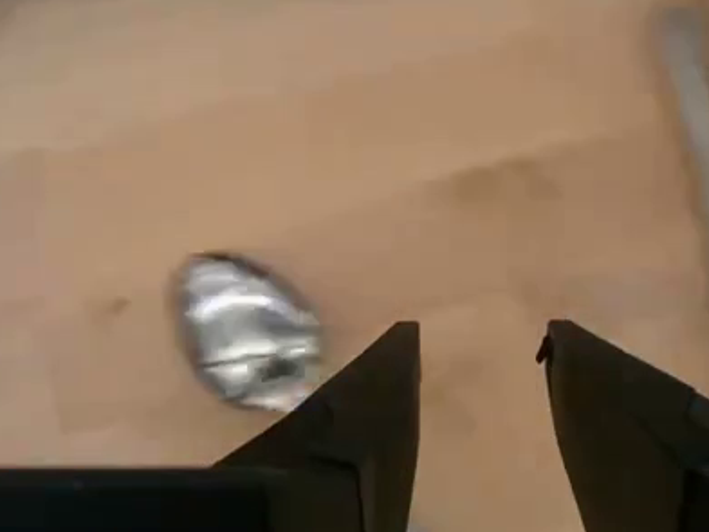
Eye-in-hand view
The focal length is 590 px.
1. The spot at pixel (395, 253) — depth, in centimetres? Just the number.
21.9
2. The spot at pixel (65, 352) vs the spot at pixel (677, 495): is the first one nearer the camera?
no
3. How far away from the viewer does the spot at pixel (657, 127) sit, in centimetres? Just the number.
23.2
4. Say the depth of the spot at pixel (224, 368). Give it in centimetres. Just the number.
20.4
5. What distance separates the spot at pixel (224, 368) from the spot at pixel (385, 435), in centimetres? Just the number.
14.1
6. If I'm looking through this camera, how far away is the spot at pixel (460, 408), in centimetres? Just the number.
21.5
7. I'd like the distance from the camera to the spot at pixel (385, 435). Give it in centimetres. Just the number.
7.1
